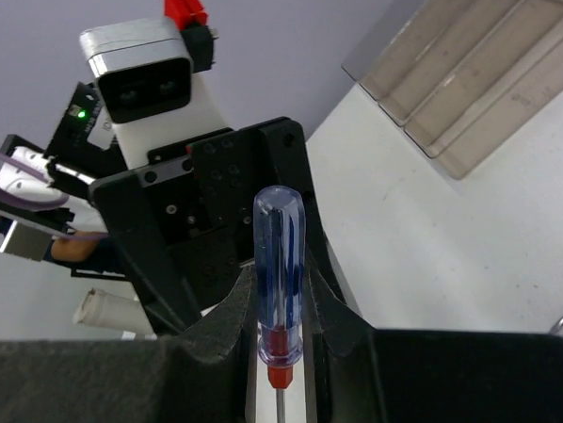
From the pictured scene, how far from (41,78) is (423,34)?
62.1 centimetres

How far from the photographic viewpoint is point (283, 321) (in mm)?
160

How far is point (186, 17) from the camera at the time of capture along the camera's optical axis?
0.552 ft

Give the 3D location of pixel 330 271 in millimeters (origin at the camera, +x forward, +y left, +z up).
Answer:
(195, -26, -32)

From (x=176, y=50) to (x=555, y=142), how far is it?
1.303ft

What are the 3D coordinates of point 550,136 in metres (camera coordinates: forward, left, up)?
(0.387, -0.285, 0.080)

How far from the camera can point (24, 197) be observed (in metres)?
0.39

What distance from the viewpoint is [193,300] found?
176mm

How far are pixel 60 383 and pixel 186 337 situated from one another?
0.156ft

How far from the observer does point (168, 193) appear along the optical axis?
0.19 metres

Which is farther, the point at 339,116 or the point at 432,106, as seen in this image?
the point at 339,116

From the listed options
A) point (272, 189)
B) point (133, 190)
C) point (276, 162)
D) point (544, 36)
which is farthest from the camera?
point (544, 36)

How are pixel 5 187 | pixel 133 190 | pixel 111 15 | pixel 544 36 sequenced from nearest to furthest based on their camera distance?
1. pixel 133 190
2. pixel 5 187
3. pixel 544 36
4. pixel 111 15

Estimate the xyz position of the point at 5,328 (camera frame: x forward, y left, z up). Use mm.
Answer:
(1662, 1250, -528)

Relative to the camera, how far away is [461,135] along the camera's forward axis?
0.47 metres

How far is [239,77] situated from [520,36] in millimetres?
446

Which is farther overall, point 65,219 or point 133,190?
point 65,219

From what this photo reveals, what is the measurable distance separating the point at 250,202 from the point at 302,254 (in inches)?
2.61

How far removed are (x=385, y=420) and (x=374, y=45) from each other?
2.499ft

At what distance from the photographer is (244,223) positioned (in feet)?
0.67

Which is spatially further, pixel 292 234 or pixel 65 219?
pixel 65 219

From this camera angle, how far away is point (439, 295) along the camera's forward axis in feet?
1.37

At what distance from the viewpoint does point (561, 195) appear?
0.36m
